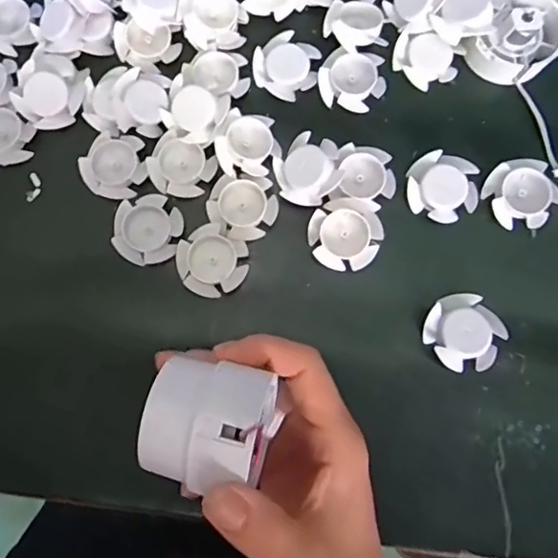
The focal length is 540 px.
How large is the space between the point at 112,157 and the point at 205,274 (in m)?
0.092

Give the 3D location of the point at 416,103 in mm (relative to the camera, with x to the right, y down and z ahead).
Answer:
(86, -111, 336)

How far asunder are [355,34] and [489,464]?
0.840ft

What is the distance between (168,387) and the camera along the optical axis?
9.13 inches

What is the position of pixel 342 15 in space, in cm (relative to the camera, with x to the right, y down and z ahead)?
(3.9, -16.3, 32.1)

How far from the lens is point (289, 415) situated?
27.1 centimetres

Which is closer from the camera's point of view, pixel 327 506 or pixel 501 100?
pixel 327 506

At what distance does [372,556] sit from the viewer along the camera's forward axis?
10.53 inches

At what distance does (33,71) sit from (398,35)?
0.225 metres

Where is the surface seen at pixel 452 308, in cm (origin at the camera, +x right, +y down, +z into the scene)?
(9.5, 1.5, 31.2)

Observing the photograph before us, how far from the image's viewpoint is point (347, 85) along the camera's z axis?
1.090ft

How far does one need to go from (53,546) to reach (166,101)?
1.426 feet

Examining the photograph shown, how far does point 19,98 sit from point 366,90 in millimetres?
210

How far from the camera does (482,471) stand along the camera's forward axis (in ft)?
1.043

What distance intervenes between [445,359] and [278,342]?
10.5cm

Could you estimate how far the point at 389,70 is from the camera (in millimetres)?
335

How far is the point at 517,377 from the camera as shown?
0.319 m

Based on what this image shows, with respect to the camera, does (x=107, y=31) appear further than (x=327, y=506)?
Yes

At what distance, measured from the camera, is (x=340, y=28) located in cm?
31.9

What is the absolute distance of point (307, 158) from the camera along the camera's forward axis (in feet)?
1.015
